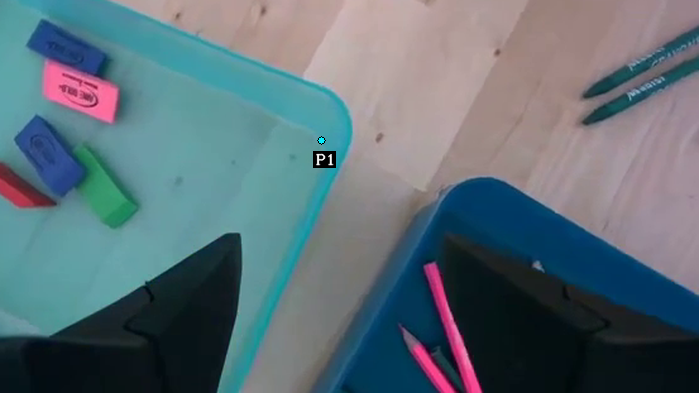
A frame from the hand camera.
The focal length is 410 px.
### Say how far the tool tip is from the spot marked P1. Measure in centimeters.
The fingertips are 13.3 cm from the spot marked P1.

